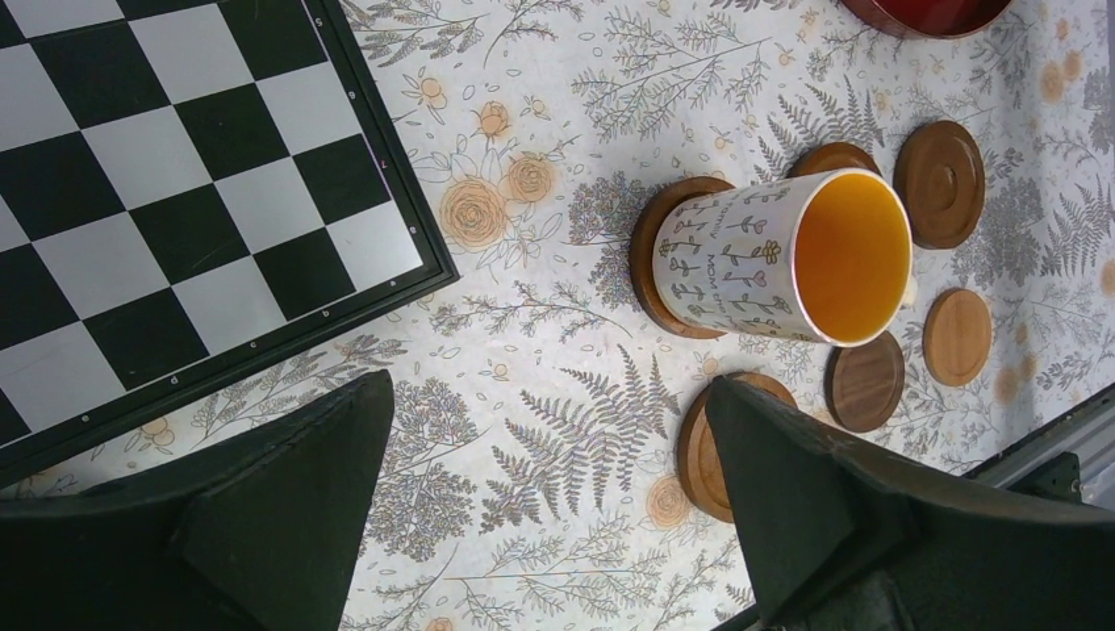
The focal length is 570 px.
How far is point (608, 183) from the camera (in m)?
0.36
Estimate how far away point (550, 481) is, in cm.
35.7
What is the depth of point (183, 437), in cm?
27.2
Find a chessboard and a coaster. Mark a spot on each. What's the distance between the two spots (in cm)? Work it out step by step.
Chessboard: pixel (218, 229), depth ≈ 25.5 cm
Coaster: pixel (939, 171), depth ≈ 48.2 cm
Difference in the image plane ≈ 49.0 cm
Depth difference = 48.2 - 25.5 = 22.7 cm
Straight-line distance = sqrt(difference in the image plane^2 + depth difference^2) = sqrt(49.0^2 + 22.7^2) = 54.0 cm
